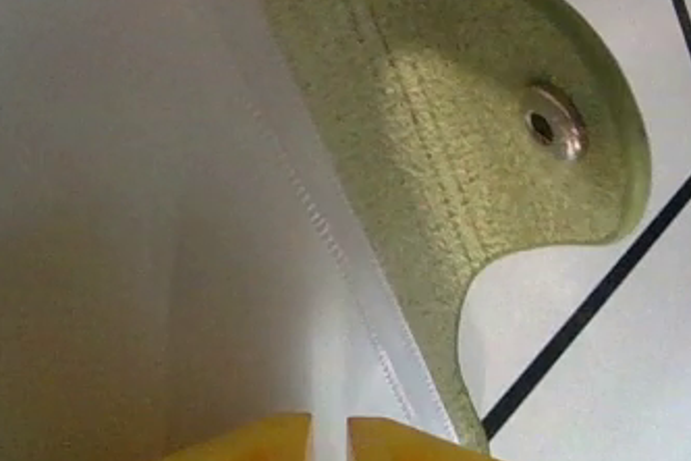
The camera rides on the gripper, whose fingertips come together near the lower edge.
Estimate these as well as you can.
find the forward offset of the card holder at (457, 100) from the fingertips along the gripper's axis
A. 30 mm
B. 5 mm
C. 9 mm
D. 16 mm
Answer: A. 30 mm
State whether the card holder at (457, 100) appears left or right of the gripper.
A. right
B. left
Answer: A. right
